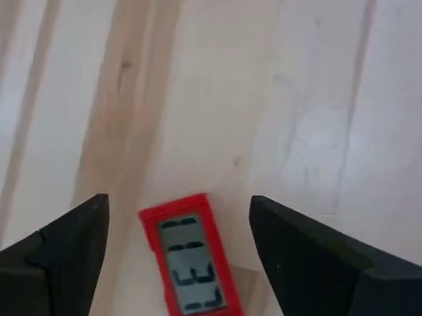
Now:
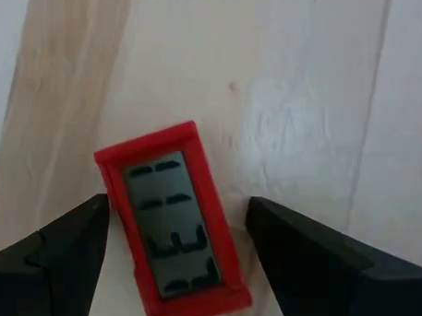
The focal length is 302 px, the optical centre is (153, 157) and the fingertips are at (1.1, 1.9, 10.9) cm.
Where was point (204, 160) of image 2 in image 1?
[212, 219]
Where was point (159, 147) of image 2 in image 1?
[182, 210]
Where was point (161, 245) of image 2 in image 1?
[182, 277]
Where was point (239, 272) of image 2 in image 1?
[238, 298]
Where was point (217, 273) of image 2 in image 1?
[222, 298]
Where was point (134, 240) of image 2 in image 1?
[164, 273]
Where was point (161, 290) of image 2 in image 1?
[182, 309]
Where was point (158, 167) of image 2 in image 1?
[180, 222]
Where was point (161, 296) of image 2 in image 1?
[182, 313]
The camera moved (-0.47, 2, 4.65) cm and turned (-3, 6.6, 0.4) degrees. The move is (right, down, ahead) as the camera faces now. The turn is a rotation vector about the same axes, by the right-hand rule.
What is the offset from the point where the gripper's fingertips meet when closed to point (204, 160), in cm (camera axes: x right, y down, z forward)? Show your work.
Match in image 1: (212, 219)
Lens distortion: small
With the camera's turn undone = (212, 219) rotated by (3, -6.6, -0.4) degrees = (177, 202)
Parallax in y = 202 - 160 = 42 px
Pixels from centre = 202 - 157 = 45 px
Depth = (focal length * move down - pixels from centre * move ahead) / parallax = (302 * 2 - 45 * 4.65) / 42 = (604 - 209.25) / 42 = 394.75 / 42 = 9.4 cm
Right of the camera = (x - centre x) * depth / focal length = (204 - 153) * 9.4 / 302 = 1.6 cm
Down from the camera = (y - centre y) * depth / focal length = (160 - 157) * 9.4 / 302 = 0.1 cm
From the fingertips = (right, down, depth) - fingertips = (1.6, 0.1, 9.4) - (1.1, 1.9, 10.9) = (0.5, -1.8, -1.5) cm
Between the fingers? no
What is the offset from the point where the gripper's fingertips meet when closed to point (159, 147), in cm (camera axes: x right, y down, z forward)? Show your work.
Match in image 1: (182, 210)
Lens distortion: small
With the camera's turn undone = (182, 210) rotated by (3, -6.6, -0.4) degrees = (147, 194)
Parallax in y = 194 - 147 = 47 px
Pixels from centre = 194 - 157 = 37 px
Depth = (focal length * move down - pixels from centre * move ahead) / parallax = (302 * 2 - 37 * 4.65) / 47 = (604 - 172.05) / 47 = 431.95 / 47 = 9.2 cm
Right of the camera = (x - centre x) * depth / focal length = (159 - 153) * 9.2 / 302 = 0.2 cm
Down from the camera = (y - centre y) * depth / focal length = (147 - 157) * 9.2 / 302 = -0.3 cm
From the fingertips = (right, down, depth) - fingertips = (0.2, -0.3, 9.2) - (1.1, 1.9, 10.9) = (-0.9, -2.2, -1.7) cm
Between the fingers? no
